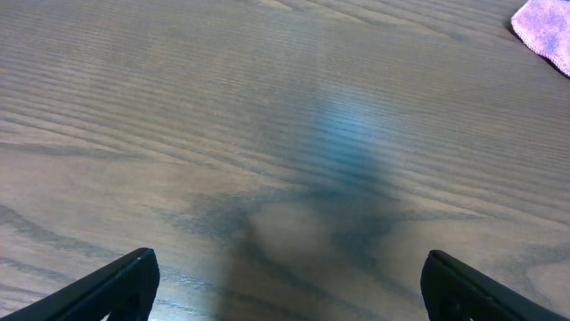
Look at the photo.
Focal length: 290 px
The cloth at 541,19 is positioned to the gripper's right.
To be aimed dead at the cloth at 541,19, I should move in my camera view up.
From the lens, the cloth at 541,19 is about 12 in away.
